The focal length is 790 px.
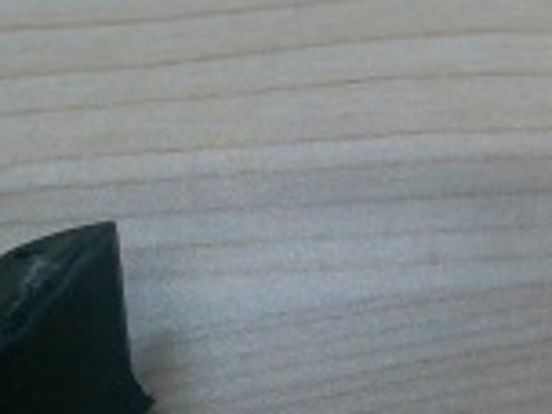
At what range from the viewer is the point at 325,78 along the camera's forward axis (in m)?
0.124

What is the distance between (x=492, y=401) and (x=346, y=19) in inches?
2.58

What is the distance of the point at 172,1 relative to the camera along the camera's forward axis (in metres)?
0.134

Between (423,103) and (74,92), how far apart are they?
0.054 m

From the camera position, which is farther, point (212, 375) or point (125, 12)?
point (125, 12)

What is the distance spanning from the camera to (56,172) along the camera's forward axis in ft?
0.398

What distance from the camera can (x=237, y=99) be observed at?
0.124m

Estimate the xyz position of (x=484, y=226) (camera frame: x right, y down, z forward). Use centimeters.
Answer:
(3.0, 0.3, 10.9)

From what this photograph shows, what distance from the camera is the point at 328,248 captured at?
11.0 cm

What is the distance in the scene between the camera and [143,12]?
0.438ft

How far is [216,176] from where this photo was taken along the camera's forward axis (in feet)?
0.386

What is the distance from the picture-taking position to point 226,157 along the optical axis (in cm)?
11.9

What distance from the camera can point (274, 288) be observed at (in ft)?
0.355

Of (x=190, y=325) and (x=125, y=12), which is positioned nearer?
(x=190, y=325)

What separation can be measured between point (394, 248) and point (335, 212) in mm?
10

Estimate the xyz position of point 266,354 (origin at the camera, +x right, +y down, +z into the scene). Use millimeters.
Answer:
(-1, 19, 104)

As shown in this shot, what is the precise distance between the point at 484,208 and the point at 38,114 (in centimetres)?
6.9

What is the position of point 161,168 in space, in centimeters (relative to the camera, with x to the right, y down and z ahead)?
(-1.6, -0.5, 11.9)

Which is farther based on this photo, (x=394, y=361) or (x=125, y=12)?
(x=125, y=12)
